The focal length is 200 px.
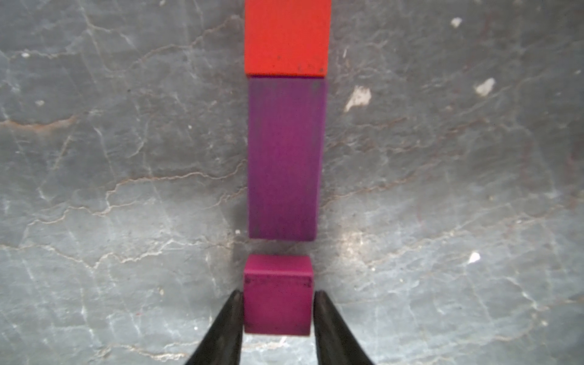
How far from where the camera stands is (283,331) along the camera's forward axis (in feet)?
0.295

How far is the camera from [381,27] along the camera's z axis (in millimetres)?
82

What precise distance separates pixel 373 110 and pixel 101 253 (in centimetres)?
14.6

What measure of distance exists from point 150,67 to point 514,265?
187 millimetres

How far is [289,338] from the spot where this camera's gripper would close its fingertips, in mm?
29

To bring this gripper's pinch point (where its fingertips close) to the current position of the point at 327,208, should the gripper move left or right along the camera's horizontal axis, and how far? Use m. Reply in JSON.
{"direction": "right", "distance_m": 0.020}

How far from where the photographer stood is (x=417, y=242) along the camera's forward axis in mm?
97

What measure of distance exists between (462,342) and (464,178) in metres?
0.081

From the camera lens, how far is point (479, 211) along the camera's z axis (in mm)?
94

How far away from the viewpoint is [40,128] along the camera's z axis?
0.094 m

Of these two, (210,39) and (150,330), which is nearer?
(210,39)

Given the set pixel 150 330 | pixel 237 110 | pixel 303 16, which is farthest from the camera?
pixel 150 330

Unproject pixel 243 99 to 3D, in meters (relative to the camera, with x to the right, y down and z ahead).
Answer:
(-0.017, -0.033, 0.089)

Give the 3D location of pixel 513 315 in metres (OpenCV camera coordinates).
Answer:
(0.115, 0.062, 0.102)

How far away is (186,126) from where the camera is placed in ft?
0.300

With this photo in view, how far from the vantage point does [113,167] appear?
0.314 ft

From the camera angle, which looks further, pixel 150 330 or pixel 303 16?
pixel 150 330

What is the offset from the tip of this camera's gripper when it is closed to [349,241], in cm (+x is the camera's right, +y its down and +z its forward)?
(3.1, -2.4, 0.3)

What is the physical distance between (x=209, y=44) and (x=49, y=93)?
0.248 ft

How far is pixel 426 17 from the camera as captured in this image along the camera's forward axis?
3.20 inches

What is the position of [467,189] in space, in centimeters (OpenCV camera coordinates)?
(8.3, 0.3, 9.2)

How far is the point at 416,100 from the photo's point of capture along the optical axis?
0.284 ft

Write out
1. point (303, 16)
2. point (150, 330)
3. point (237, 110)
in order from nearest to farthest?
1. point (303, 16)
2. point (237, 110)
3. point (150, 330)

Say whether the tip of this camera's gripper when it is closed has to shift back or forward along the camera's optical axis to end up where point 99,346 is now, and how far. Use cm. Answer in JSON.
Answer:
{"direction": "forward", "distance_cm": 1.8}

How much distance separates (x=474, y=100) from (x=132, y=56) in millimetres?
146

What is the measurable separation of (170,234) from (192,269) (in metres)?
0.020

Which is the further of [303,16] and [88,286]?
[88,286]
